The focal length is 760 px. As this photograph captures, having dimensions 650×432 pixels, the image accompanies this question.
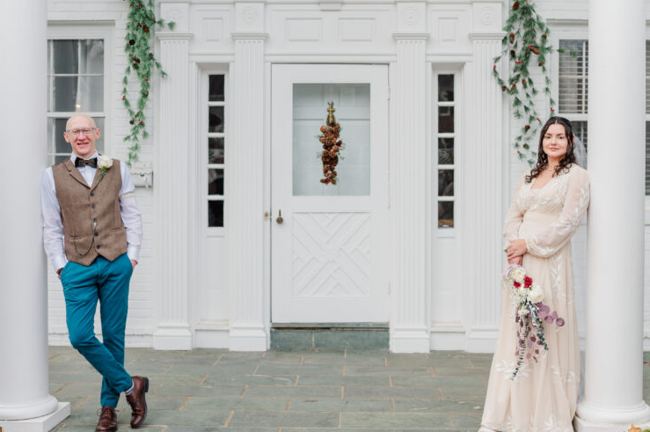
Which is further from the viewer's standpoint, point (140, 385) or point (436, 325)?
point (436, 325)

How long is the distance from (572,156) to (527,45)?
7.67ft

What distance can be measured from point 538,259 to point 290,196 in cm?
284

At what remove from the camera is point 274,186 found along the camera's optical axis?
6.82 meters

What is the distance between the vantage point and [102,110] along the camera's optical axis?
22.9ft

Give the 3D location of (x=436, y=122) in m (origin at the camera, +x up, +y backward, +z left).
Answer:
(0.85, -6.90, -1.01)

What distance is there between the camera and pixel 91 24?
22.6 feet

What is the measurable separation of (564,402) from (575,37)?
12.0 feet

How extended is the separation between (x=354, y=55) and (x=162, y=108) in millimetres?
1771

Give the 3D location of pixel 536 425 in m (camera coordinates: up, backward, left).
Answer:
(-1.21, -4.46, -1.23)

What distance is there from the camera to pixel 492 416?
14.8ft

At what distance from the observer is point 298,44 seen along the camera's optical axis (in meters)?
6.74

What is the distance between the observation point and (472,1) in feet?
21.8

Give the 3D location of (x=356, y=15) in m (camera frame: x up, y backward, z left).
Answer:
(1.78, -6.72, -0.28)

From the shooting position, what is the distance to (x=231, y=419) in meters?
4.81

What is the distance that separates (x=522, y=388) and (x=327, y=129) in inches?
124

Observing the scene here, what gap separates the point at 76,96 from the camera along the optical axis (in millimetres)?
6974

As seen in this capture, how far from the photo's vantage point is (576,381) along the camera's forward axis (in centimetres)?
458

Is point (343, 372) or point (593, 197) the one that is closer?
point (593, 197)

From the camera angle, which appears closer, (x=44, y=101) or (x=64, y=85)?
(x=44, y=101)

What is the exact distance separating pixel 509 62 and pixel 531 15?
45 centimetres
